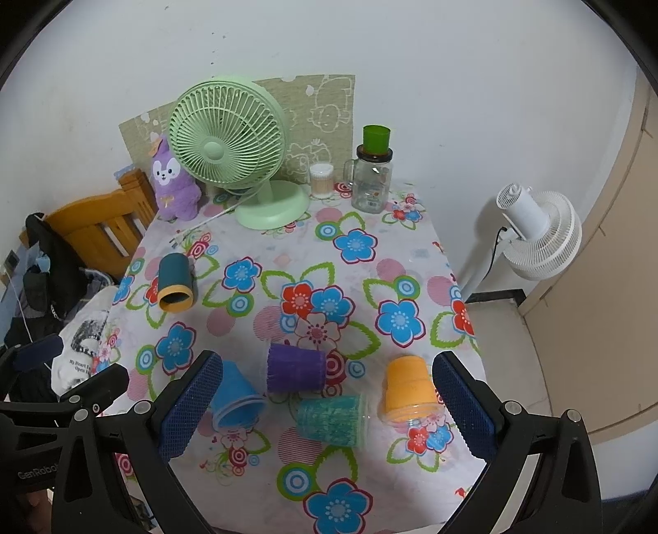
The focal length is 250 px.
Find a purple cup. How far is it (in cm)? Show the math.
Location: (294, 368)
Opposite edges: (266, 368), (326, 369)
Apparent size = sqrt((326 - 266)**2 + (369 - 368)**2) = 60 px
Real size ~ 7.1 cm
Depth = focal length * real size / apparent size = 250 * 7.1 / 60 = 29.6 cm
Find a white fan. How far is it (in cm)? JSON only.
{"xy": [534, 229], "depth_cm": 49.9}
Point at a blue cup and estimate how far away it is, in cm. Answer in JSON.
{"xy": [235, 396], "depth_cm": 25.8}
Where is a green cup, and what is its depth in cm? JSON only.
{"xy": [332, 418], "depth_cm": 24.5}
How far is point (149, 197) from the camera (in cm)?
55.5
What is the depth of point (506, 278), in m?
1.078
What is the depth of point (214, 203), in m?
0.591
